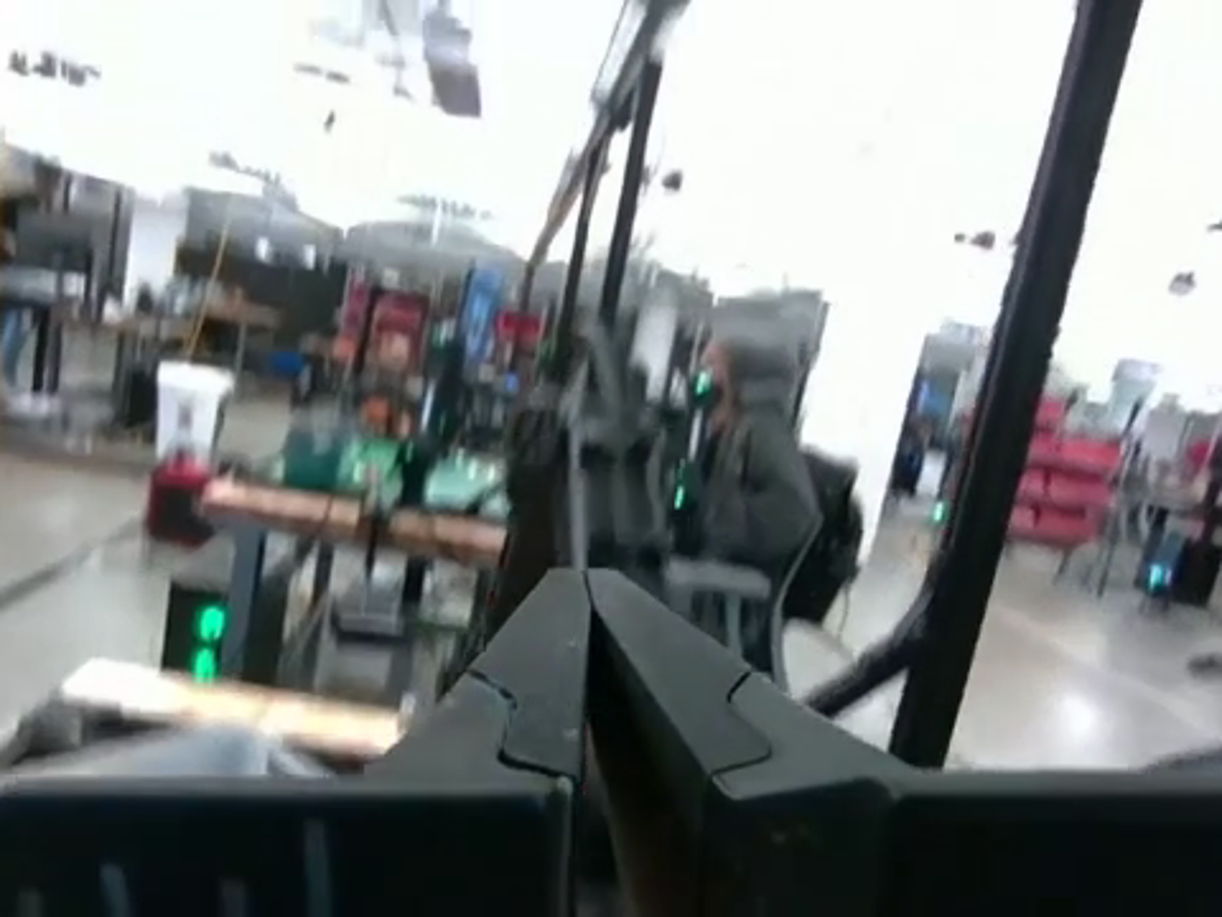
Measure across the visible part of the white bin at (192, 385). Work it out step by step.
Real span ≈ 33.5 cm
Edge pixels: (159, 410), (220, 413)
Span in the image = √((220 - 159)² + (413 - 410)²) = 61 px
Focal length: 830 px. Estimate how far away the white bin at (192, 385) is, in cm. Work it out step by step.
Depth = focal length · real span / span in the image = 830 · 33.5 / 61 = 455.8 cm
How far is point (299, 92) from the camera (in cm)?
439.0
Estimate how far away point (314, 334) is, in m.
4.663
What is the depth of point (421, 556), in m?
1.679
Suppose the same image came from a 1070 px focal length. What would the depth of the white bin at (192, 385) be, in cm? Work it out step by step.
Depth = focal length · real span / span in the image = 1070 · 33.5 / 61 = 587.6 cm
